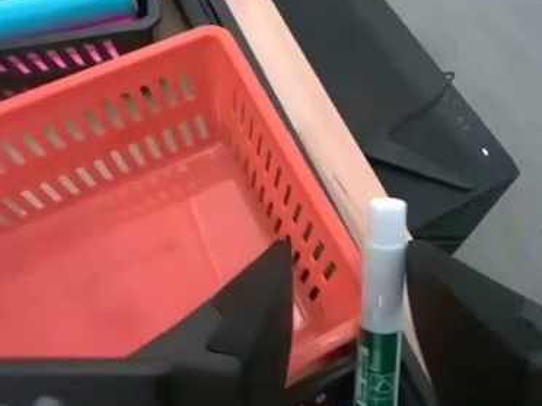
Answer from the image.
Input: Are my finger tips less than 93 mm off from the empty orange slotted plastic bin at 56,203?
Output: no
